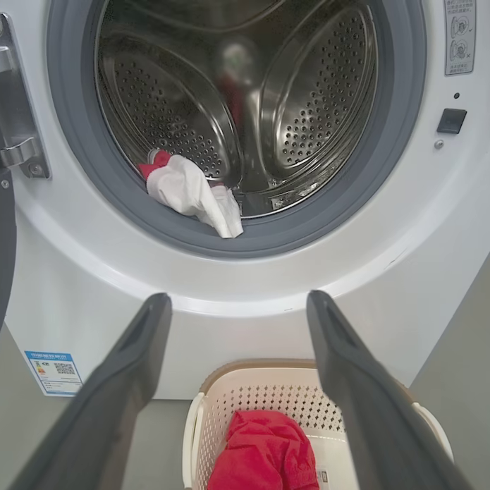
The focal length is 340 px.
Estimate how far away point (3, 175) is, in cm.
29.7
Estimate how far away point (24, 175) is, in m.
0.348
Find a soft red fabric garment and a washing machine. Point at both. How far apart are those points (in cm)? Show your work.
Soft red fabric garment: at (264, 471), depth ≈ 43.3 cm
Washing machine: at (367, 110), depth ≈ 34.1 cm
Offset across the image ≈ 42.6 cm
Depth offset = 43.3 − 34.1 = 9.2 cm
Distance = √(offset across the image² + depth offset²) = √(42.6² + 9.2²) = 43.6 cm
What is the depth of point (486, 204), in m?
0.354
